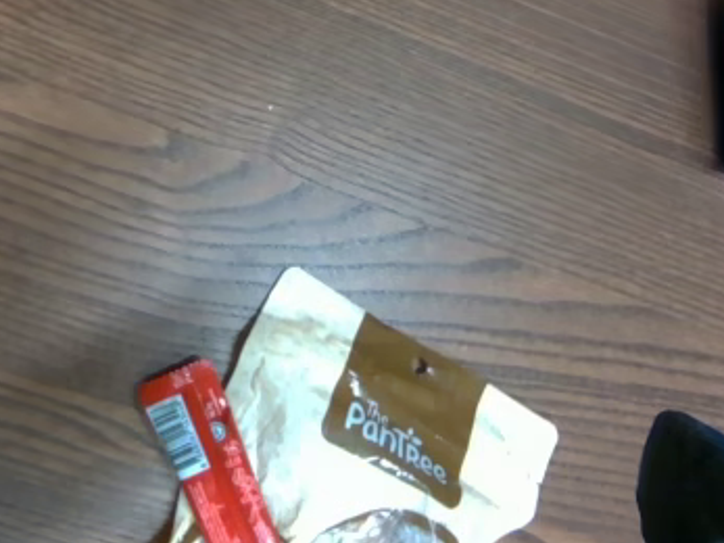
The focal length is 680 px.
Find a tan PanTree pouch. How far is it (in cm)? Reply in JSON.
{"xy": [399, 452], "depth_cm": 28.9}
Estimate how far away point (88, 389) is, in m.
0.289
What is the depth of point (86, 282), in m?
0.295
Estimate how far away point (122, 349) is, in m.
0.294
